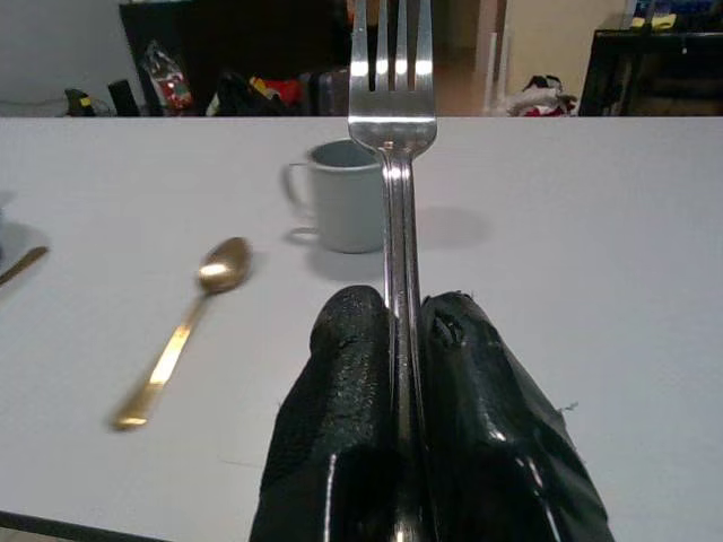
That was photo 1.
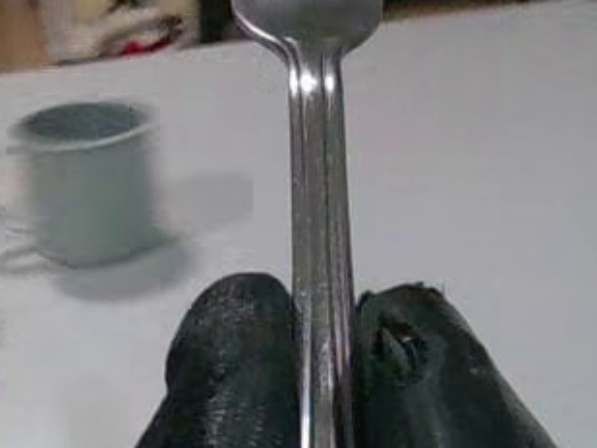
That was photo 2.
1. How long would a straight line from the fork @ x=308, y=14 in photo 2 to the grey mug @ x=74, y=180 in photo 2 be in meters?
0.286
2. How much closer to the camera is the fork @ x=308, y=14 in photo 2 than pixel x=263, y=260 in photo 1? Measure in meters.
0.252
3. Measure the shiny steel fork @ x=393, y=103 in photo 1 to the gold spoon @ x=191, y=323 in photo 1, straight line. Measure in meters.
0.238
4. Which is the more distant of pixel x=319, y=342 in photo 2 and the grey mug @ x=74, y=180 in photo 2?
grey mug @ x=74, y=180 in photo 2
